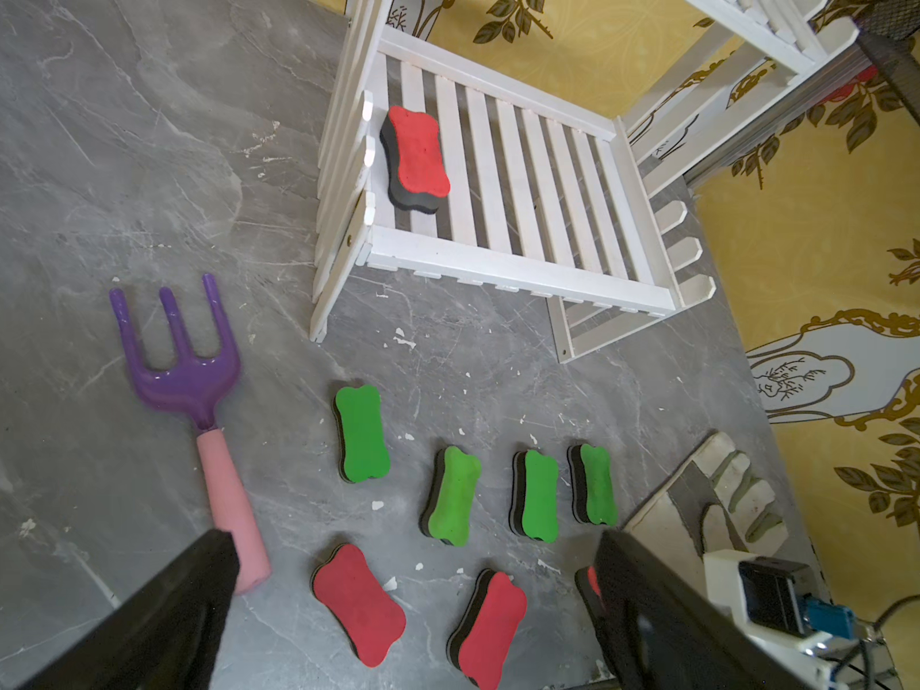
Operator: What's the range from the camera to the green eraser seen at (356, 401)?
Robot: 32.3 cm
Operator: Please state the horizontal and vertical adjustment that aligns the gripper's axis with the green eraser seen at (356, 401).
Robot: 4.5 cm to the left; 10.4 cm down
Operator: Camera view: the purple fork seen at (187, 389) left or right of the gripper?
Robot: left
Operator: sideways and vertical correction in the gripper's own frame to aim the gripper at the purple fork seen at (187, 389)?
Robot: 16.6 cm to the left; 7.5 cm down
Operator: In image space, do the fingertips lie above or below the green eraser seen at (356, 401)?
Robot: below
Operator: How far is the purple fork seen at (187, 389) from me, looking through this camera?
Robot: 28.5 cm
